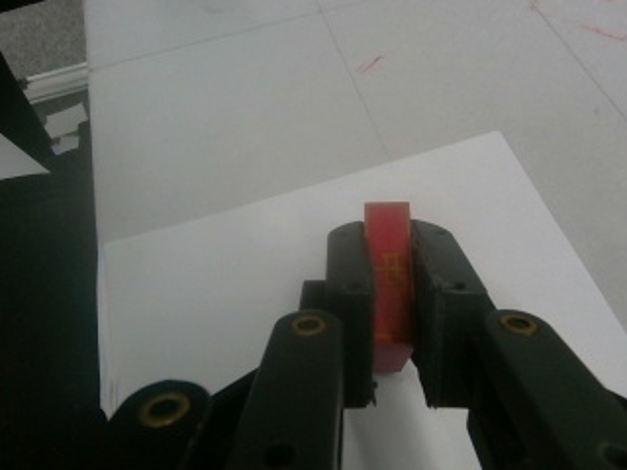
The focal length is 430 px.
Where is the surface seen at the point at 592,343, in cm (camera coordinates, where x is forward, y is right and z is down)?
(11.9, 8.2, 3.2)

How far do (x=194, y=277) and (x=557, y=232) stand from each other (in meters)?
0.121

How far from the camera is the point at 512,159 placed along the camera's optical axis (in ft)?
0.490

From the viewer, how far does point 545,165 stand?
147mm

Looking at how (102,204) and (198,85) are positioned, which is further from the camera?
(198,85)

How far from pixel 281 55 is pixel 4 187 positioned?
0.125 meters

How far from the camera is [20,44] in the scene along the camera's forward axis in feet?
4.366

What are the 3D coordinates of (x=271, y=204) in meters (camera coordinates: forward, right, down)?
(0.152, -0.014, -0.011)

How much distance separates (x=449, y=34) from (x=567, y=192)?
0.088m

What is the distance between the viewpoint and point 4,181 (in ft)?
0.607

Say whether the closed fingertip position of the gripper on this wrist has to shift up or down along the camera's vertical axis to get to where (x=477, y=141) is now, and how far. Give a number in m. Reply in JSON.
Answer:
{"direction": "up", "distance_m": 0.041}

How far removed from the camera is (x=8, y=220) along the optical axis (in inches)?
6.61

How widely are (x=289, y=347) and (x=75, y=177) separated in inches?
6.15

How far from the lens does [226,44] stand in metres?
0.192

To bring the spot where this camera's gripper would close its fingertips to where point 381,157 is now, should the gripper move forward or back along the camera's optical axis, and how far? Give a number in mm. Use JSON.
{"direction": "forward", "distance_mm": 46}

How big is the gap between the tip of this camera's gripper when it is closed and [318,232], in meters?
0.038

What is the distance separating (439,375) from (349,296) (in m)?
0.021

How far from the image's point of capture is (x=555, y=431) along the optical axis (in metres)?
0.047

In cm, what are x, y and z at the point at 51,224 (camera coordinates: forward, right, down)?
(16.6, -9.7, -0.4)

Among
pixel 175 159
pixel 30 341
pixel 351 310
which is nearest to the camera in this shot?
pixel 351 310

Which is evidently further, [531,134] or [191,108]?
[191,108]

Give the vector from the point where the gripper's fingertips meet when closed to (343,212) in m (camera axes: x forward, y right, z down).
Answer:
(0.036, -0.007, -0.014)

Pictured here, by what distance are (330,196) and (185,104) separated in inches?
2.98

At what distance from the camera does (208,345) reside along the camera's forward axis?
13.3cm

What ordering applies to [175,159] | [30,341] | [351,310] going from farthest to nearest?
[175,159] > [30,341] > [351,310]

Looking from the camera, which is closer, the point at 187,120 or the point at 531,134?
the point at 531,134

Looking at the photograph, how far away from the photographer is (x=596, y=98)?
15.8 centimetres
